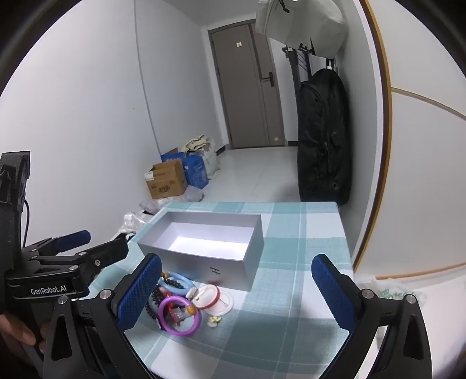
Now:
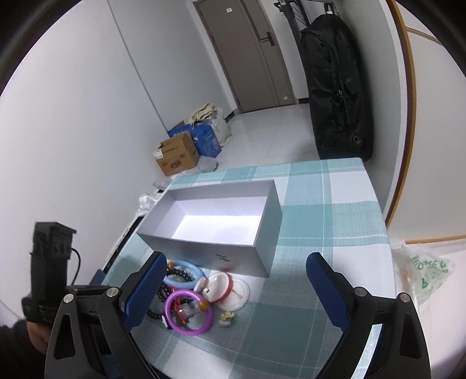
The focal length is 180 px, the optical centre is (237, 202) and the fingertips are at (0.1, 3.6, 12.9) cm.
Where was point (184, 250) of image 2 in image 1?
[179, 263]
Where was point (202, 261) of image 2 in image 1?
[194, 275]
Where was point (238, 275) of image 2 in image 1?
[224, 288]
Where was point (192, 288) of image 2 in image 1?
[185, 294]
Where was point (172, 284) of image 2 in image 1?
[167, 289]
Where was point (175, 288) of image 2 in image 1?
[169, 293]
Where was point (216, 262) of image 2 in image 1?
[207, 276]
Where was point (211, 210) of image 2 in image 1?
[203, 234]
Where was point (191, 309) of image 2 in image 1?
[183, 313]
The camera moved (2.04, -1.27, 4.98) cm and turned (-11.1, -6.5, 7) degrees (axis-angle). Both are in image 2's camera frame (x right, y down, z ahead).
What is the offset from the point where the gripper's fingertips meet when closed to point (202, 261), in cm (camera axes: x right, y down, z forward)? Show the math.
Match in image 1: (194, 275)
Lens distortion: too large to triangulate
Depth by eye ≈ 21.1 cm
Right of the camera ≈ -4.3 cm
Down from the camera ≈ 7.3 cm
Offset = (right, down, depth) - fingertips = (-4.3, 7.3, 21.1) - (0.1, 3.6, 12.9) = (-4.4, 3.7, 8.2) cm
Would closing now pinch that exact spot? no
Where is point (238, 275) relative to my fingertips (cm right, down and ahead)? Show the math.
Match in image 1: (224, 288)
Lens distortion: too large to triangulate
Depth by eye ≈ 20.2 cm
Right of the camera ≈ 0.2 cm
Down from the camera ≈ 8.7 cm
Offset = (right, down, depth) - fingertips = (0.2, 8.7, 20.2) - (0.1, 3.6, 12.9) = (0.1, 5.1, 7.3) cm
Would closing now pinch that exact spot? no
